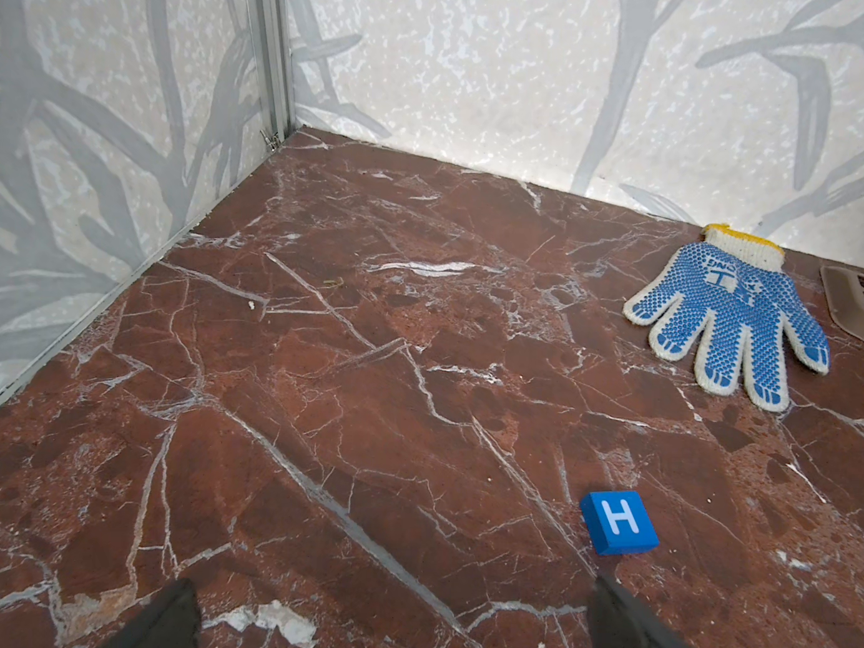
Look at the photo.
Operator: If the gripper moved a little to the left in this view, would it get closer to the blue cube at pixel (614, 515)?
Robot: no
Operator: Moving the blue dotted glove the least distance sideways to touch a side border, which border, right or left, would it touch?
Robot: right
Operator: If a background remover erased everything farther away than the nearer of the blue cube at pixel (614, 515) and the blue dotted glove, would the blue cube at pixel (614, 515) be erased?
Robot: no
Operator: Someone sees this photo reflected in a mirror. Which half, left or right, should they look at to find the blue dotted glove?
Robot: left
